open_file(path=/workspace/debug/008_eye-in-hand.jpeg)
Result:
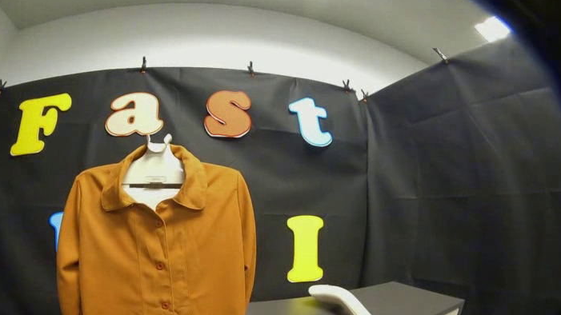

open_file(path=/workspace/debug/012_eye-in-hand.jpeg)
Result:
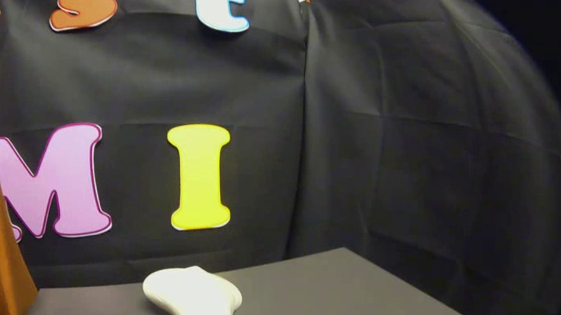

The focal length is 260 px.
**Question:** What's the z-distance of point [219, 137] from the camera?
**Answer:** 724mm

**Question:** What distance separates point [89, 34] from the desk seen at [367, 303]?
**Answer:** 878mm

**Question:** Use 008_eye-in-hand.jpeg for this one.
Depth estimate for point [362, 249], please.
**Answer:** 1180mm

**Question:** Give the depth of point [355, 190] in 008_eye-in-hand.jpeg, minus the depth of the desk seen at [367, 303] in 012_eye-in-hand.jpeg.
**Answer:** 958mm

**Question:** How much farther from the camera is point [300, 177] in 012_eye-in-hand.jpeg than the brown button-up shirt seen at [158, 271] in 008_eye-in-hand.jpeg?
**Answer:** 477mm

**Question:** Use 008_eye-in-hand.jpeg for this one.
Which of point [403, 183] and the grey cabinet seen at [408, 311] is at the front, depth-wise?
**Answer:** The grey cabinet seen at [408, 311]

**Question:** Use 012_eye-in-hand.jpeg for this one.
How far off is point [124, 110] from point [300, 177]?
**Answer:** 604mm

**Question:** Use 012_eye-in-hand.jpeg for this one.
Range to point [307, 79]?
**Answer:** 888mm

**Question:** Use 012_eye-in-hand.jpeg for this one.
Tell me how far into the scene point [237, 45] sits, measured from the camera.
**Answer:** 737mm

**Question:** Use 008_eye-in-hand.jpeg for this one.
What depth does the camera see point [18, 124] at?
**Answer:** 654mm

